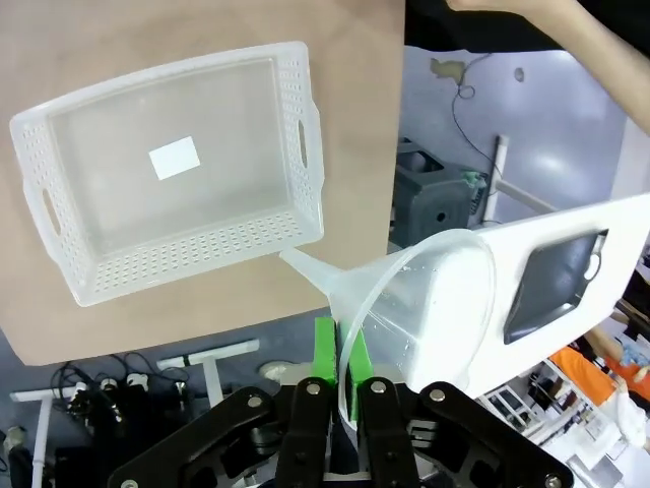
Q1. Find out if the surface at (498, 323) is farther than 200 centimetres from the camera
Return a boolean.
A1. False

Q2. Find out if the surface at (322, 45) is farther than 69 centimetres from the camera
Return a boolean.
A2. False

Q3. Find out if the surface at (547, 189) is farther than 400 centimetres from the camera
Return a boolean.
A3. False

